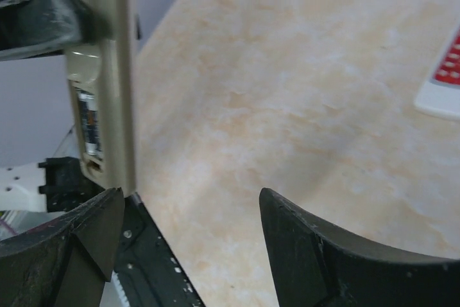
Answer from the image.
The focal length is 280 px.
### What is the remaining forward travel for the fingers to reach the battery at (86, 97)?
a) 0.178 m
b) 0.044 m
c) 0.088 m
b

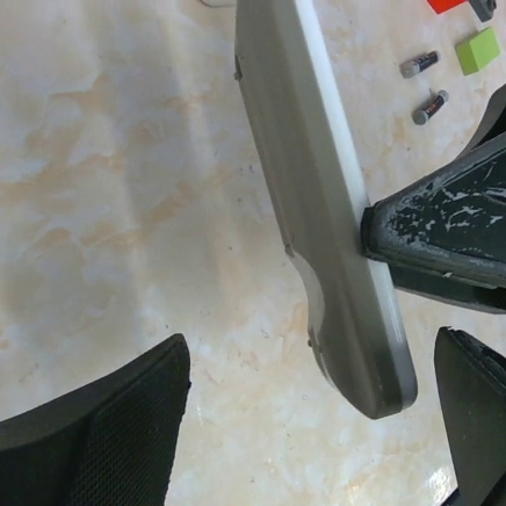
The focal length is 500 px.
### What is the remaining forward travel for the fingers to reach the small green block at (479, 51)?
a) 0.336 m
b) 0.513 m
a

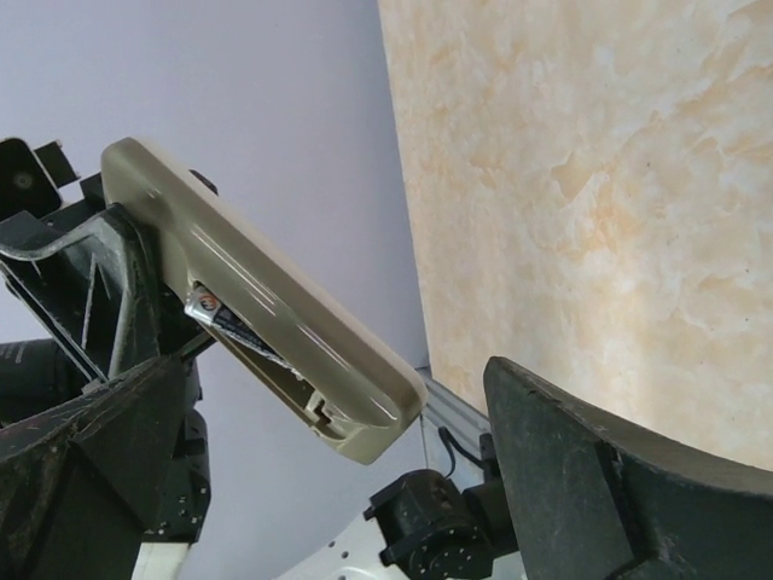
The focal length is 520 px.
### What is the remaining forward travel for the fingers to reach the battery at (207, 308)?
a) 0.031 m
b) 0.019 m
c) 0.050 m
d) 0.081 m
b

